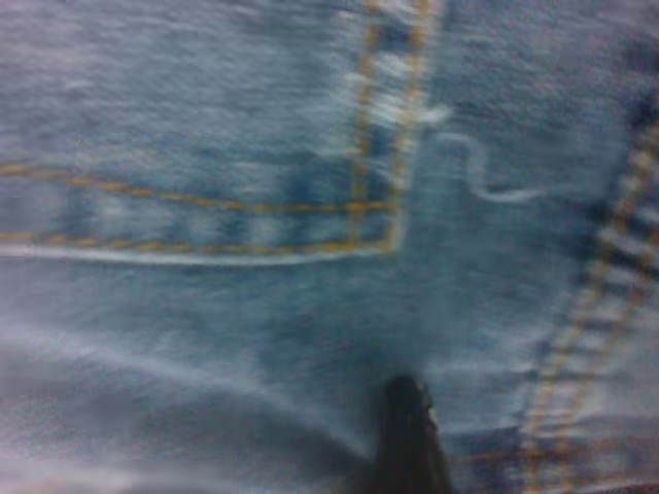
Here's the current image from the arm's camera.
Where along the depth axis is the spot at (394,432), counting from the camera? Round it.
10 centimeters
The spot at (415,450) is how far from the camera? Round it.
10 centimeters
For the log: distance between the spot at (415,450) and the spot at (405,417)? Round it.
1 centimeter
